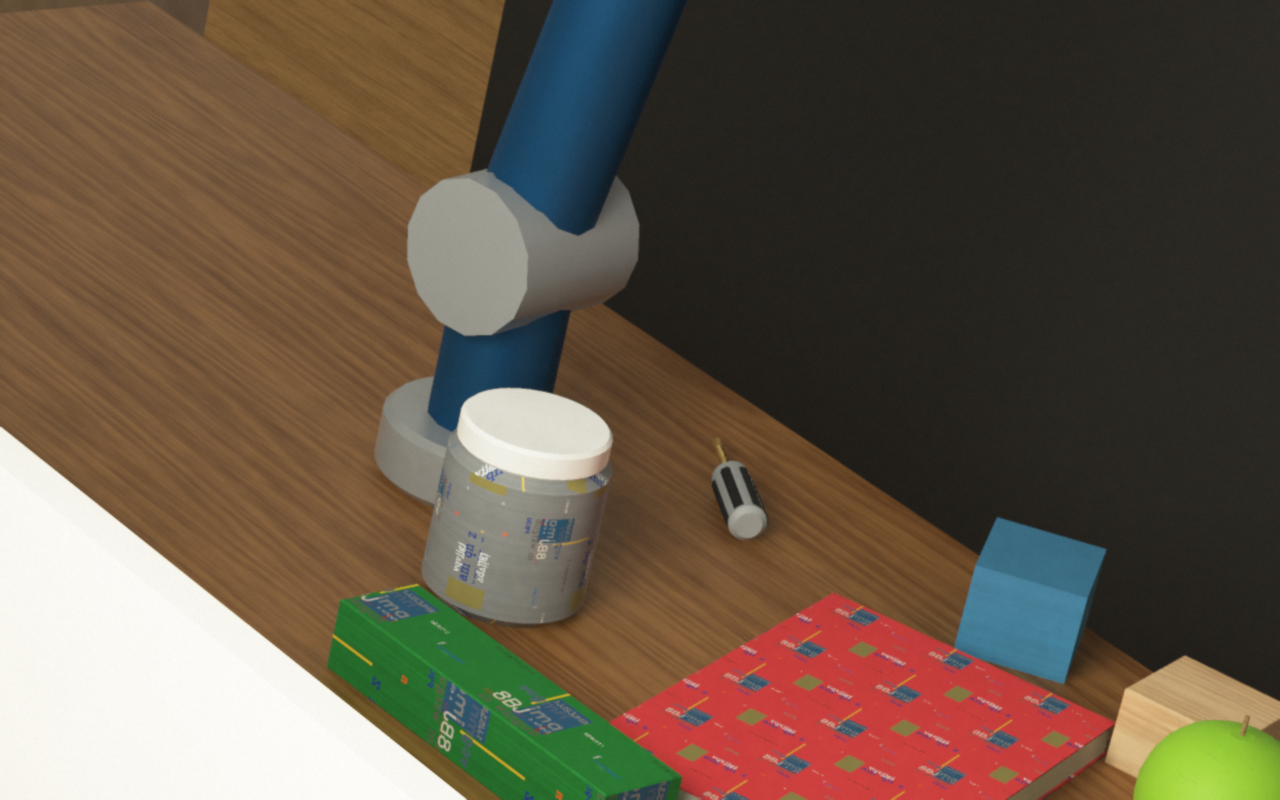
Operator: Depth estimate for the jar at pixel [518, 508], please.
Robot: Around 2.34 meters.
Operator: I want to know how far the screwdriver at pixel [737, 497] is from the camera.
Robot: Around 2.52 meters.
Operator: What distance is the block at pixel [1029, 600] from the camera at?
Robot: Around 2.43 meters.
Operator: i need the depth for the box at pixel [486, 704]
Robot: Around 2.21 meters.
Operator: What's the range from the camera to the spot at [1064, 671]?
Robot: Around 2.44 meters.
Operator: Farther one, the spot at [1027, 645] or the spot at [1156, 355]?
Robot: The spot at [1156, 355].
